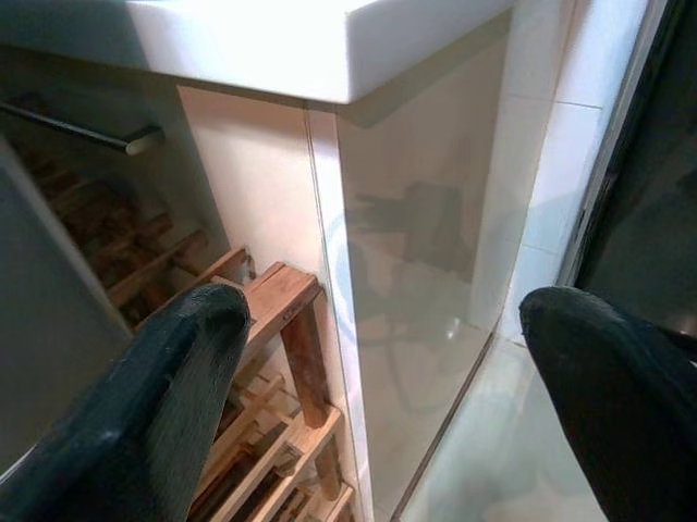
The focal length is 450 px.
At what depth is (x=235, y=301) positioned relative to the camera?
9.5 centimetres

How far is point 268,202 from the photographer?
0.310m

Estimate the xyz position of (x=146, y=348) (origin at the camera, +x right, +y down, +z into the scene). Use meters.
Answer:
(-0.032, 0.014, 0.069)

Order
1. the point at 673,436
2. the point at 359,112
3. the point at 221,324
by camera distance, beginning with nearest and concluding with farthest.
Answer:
the point at 673,436
the point at 221,324
the point at 359,112

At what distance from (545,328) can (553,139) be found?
2.363ft

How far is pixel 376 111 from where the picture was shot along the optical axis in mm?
248

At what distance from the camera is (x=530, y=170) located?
2.352ft

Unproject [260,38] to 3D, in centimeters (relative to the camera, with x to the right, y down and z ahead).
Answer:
(-4.3, -10.2, 20.1)

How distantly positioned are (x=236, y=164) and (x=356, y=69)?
0.133 m

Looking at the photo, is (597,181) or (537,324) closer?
(537,324)

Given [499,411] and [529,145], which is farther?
[499,411]

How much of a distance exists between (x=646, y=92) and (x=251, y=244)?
753mm

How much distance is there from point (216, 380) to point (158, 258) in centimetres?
37.3

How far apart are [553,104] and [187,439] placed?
74.7 centimetres

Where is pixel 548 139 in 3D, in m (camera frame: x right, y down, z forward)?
(0.317, -0.199, 0.724)

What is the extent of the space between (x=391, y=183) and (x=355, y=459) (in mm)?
390

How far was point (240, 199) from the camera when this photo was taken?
1.080 ft

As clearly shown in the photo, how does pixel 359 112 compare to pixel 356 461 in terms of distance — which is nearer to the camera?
pixel 359 112

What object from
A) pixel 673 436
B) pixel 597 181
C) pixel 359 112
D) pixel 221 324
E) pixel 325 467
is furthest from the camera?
pixel 597 181

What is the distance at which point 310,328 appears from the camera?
1.219 ft

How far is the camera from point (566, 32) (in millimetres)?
582

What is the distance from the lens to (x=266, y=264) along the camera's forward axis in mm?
368

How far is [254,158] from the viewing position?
28.5cm
